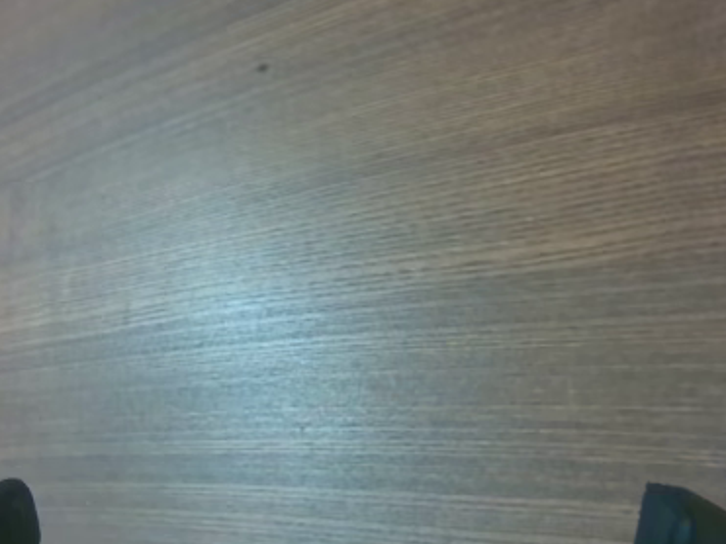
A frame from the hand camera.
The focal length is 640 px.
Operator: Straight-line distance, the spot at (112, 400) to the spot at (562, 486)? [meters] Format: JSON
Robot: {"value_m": 0.229}
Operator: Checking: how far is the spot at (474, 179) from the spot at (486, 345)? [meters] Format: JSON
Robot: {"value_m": 0.067}
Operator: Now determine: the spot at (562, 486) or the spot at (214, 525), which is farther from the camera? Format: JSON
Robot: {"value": "spot at (214, 525)"}
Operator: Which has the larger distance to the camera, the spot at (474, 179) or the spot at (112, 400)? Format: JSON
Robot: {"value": "spot at (112, 400)"}
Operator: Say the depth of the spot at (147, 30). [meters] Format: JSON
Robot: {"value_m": 0.364}
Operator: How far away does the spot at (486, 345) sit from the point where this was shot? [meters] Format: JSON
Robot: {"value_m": 0.246}
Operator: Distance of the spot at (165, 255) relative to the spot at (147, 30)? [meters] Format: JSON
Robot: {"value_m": 0.137}
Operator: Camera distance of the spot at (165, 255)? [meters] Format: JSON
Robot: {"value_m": 0.329}
